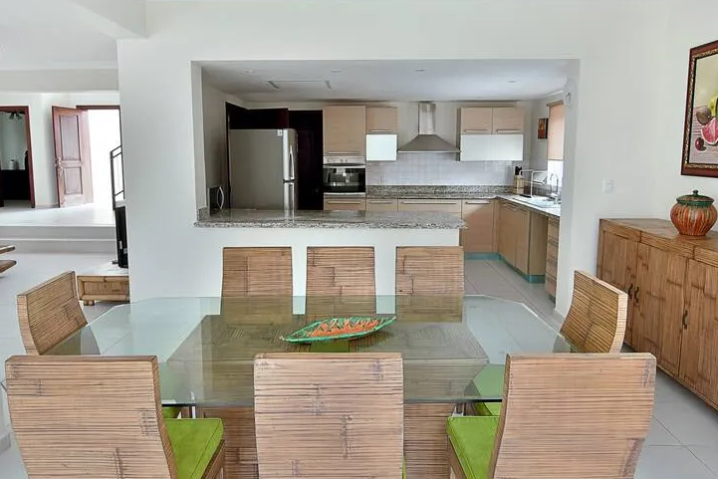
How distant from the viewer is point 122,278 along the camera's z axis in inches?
177

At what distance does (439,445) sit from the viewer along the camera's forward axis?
1826 millimetres

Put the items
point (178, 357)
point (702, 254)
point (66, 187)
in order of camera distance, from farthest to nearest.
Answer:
point (66, 187)
point (702, 254)
point (178, 357)

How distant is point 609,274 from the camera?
345cm

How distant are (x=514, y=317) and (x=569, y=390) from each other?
1092 mm

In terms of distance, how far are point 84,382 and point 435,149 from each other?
573 cm

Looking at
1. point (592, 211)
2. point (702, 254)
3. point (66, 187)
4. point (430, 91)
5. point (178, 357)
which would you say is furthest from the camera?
point (66, 187)

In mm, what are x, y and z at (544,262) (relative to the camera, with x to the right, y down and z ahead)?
(2001, 236, 5211)

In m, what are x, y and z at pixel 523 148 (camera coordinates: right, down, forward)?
(2.25, -1.25, 6.49)

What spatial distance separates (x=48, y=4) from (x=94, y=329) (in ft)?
7.23

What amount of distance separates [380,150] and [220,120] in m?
2.26

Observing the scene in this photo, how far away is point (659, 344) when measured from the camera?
2.92m

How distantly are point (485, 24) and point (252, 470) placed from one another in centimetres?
316

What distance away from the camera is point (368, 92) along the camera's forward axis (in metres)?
5.75

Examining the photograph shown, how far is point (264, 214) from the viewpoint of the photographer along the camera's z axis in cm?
391

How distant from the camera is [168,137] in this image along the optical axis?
11.8ft

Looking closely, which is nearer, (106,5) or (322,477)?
(322,477)

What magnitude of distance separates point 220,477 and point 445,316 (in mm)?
1113

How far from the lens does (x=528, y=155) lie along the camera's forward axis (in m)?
6.65

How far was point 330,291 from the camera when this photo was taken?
2.58 meters

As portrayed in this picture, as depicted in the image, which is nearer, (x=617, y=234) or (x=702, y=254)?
(x=702, y=254)

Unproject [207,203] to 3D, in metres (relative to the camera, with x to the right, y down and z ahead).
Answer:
(-1.23, -0.30, 3.93)
